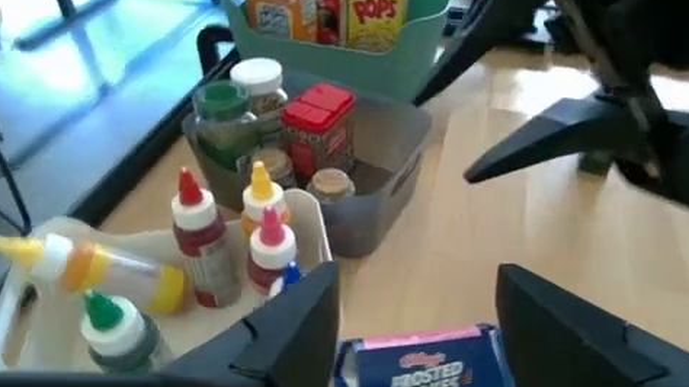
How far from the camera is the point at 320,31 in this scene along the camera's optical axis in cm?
60.6

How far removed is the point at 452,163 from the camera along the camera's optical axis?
0.507 meters

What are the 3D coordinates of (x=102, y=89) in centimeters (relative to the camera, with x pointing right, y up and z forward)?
(-110.1, 47.4, 221.5)

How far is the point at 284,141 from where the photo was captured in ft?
1.453

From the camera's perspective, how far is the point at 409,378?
0.200 m

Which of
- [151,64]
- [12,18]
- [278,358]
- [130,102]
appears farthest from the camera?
[12,18]

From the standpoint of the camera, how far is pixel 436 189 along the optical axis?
1.561 feet

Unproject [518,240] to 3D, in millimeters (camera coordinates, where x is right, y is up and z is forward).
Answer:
(161, -44, 425)

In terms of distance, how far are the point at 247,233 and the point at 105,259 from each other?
0.311 feet

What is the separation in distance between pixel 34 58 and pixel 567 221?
8.945 ft

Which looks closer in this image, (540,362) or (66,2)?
(540,362)

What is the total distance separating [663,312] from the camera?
1.201 ft

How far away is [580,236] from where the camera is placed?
0.428 meters

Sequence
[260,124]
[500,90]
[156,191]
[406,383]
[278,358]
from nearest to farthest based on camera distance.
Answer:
[278,358] → [406,383] → [260,124] → [156,191] → [500,90]

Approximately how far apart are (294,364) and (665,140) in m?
0.211

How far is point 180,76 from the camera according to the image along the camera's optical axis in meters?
2.323

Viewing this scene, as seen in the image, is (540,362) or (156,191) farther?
(156,191)

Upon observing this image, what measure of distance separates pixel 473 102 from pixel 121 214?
0.423 metres

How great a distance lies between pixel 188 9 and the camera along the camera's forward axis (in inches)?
113.71

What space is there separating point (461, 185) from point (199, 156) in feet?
0.840

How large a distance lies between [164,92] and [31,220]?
0.844 m

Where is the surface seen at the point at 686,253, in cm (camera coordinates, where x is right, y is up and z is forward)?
(31.6, -5.6, 41.0)

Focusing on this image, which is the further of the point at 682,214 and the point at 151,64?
the point at 151,64
